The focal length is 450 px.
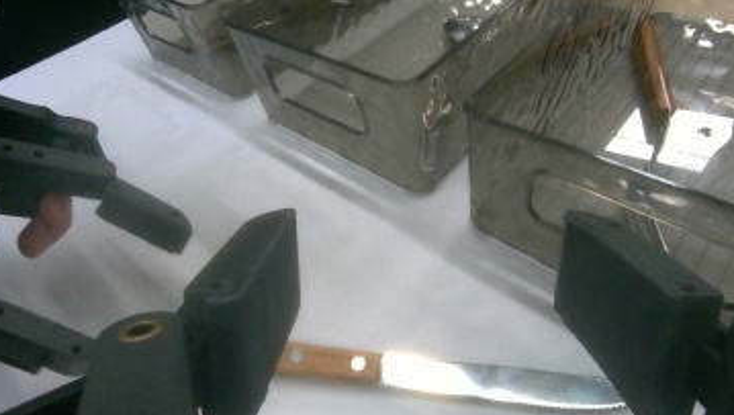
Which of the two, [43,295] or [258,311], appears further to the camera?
[43,295]

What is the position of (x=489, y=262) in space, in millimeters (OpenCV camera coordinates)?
(61, 27, 218)

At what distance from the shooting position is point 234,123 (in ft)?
1.110

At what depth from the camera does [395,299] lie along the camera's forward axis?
214 millimetres

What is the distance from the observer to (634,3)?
291 mm

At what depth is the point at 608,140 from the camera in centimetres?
25.4

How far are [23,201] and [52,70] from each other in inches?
13.18

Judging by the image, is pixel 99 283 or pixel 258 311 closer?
pixel 258 311

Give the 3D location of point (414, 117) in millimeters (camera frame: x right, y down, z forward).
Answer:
(23, -43, 212)

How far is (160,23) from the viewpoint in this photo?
36.6 cm

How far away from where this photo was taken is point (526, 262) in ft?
0.704

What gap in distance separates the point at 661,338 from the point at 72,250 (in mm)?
308

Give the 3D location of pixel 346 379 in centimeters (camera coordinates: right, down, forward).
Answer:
(-0.8, 7.3, 18.8)

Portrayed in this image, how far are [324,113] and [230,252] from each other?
206 millimetres

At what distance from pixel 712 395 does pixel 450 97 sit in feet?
0.598

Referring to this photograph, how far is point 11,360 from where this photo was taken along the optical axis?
6.24 inches

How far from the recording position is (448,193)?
0.830 ft

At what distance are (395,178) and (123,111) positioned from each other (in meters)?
0.258

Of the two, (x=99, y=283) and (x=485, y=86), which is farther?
(x=99, y=283)

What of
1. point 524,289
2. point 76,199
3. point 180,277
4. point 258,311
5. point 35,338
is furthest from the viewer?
point 76,199

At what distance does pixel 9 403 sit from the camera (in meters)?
0.216

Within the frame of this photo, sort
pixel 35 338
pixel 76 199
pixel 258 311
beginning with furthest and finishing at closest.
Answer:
pixel 76 199
pixel 35 338
pixel 258 311

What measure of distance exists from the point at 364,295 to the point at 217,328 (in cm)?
15.6
